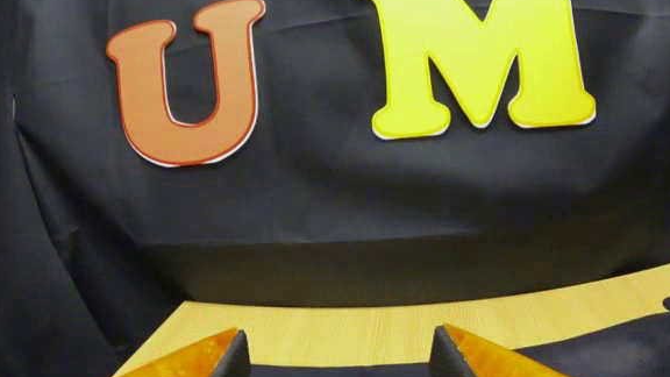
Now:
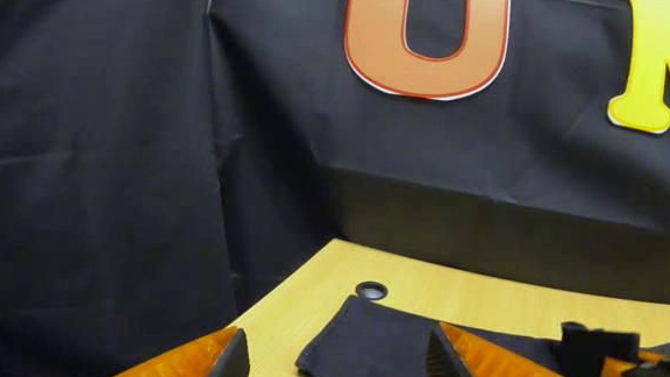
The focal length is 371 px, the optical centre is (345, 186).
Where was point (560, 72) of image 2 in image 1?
[315, 102]
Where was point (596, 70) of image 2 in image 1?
[352, 88]
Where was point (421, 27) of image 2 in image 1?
[182, 94]
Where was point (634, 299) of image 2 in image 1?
[492, 297]
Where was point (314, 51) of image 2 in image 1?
[101, 140]
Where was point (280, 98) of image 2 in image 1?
[89, 187]
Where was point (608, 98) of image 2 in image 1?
[371, 114]
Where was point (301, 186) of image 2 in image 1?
[136, 262]
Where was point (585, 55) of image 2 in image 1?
[337, 76]
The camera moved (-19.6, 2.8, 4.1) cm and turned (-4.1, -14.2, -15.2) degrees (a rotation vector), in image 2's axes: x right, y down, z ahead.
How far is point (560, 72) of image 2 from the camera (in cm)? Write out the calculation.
Match in image 1: (315, 102)
Lens distortion: too large to triangulate
Depth ≈ 46.1 cm
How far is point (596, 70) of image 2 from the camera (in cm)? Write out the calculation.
Match in image 1: (352, 88)
Lens distortion: too large to triangulate
Depth ≈ 43.4 cm
